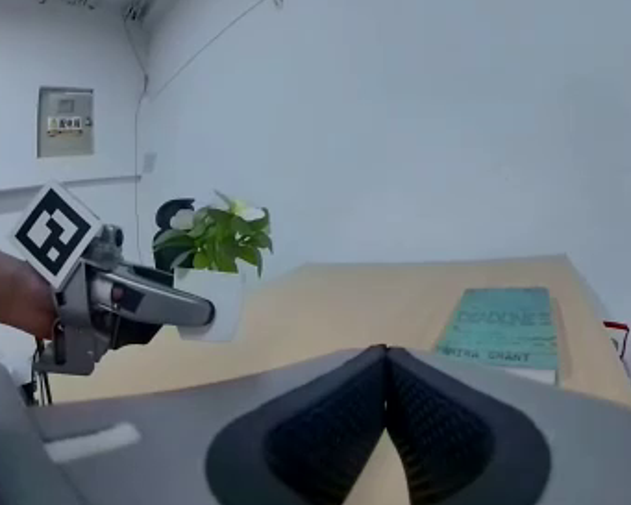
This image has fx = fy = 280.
### distance camera point (480, 217)
75.1 centimeters.

### What depth does the camera see point (136, 158) at?
213.8 centimeters.

### How far does the camera sit from point (328, 178)?
109.0 centimeters.

